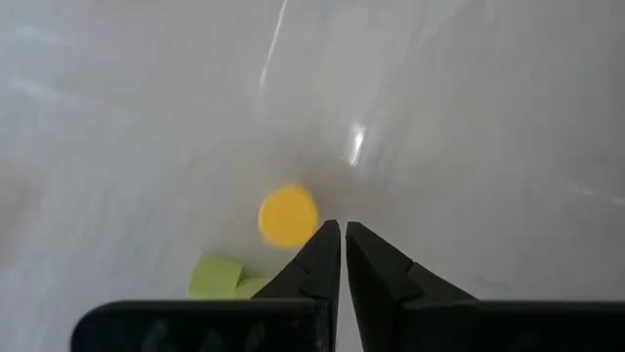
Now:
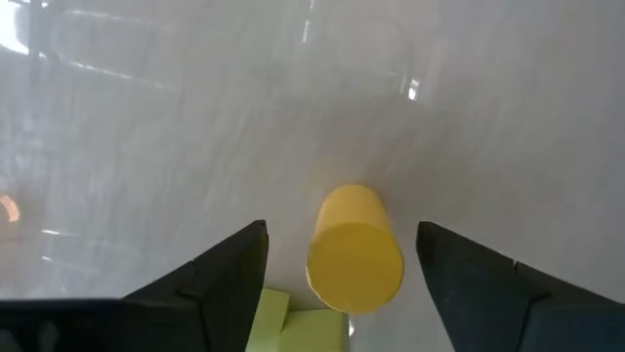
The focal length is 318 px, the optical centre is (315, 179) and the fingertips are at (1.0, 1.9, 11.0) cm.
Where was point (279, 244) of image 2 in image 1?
[235, 227]
